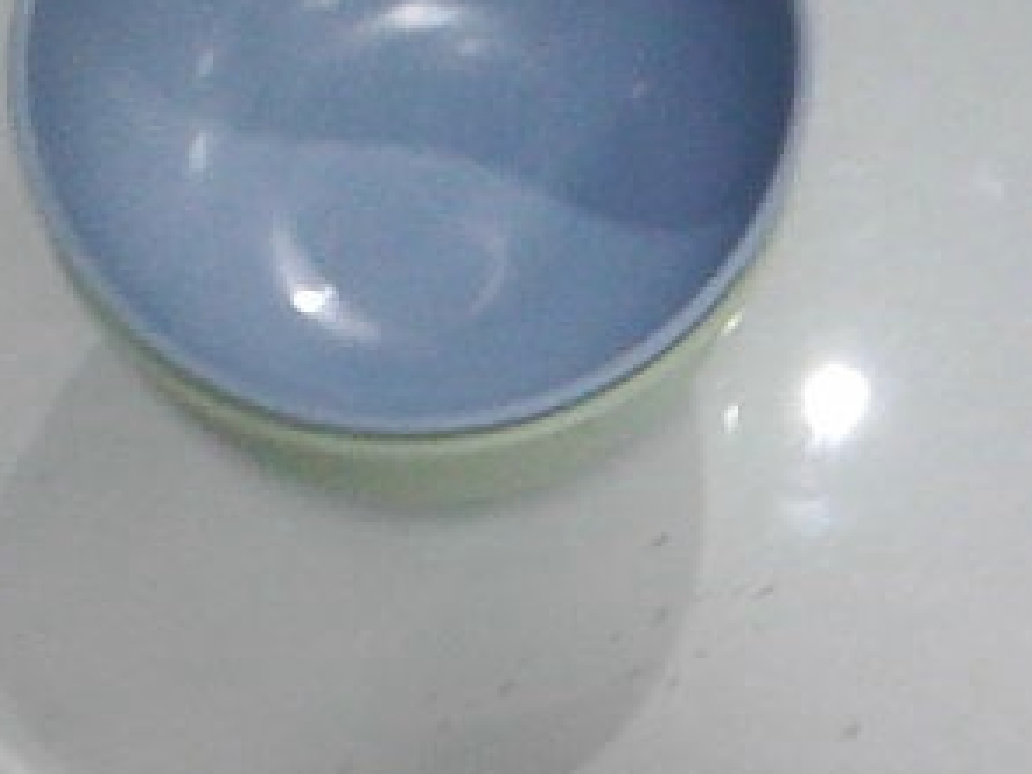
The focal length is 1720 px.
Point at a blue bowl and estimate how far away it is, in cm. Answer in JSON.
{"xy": [404, 113], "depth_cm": 35.4}
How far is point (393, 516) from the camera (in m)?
0.343
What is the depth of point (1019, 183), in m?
0.380
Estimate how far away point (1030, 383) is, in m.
0.357
